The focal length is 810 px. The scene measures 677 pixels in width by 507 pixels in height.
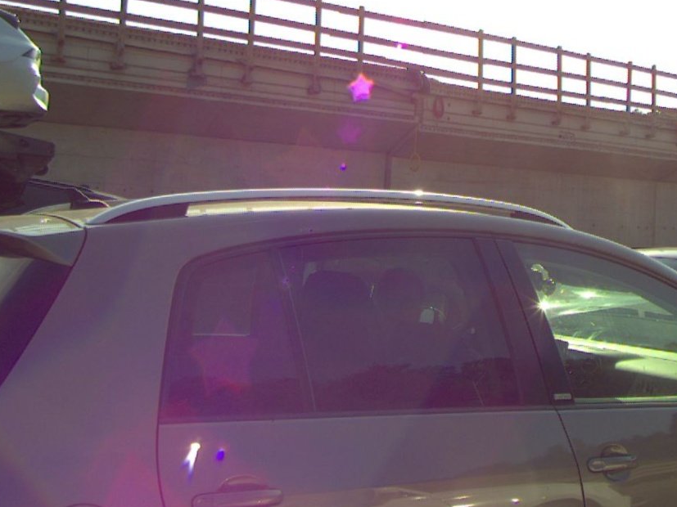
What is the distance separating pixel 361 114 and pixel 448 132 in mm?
2599

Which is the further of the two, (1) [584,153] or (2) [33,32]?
(1) [584,153]

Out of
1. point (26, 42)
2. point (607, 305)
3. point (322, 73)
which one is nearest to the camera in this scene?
point (607, 305)

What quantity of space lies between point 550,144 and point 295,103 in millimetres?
7878

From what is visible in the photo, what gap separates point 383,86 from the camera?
60.2ft

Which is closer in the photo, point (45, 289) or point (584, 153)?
point (45, 289)

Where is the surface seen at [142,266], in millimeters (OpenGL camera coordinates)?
(-417, -27, -1702)

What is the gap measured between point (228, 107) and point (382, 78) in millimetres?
3778

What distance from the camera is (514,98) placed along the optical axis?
2063 cm

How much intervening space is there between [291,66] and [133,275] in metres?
15.8

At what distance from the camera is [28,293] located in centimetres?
157

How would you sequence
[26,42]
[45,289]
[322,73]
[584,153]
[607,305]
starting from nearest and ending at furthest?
[45,289], [607,305], [26,42], [322,73], [584,153]

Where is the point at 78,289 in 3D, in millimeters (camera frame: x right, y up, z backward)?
(-506, -68, -1550)

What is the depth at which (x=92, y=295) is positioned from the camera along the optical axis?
154 cm

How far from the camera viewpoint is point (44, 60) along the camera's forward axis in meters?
8.24

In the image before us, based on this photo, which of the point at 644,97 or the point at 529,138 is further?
the point at 644,97

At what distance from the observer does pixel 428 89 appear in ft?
62.7

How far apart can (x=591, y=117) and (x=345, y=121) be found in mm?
7767

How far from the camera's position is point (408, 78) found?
18.8 m

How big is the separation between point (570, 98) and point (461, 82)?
12.5 feet

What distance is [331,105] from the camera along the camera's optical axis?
693 inches

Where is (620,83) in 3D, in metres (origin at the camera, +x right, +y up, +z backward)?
(7.79, 4.50, -22.57)

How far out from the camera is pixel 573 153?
22.3 m
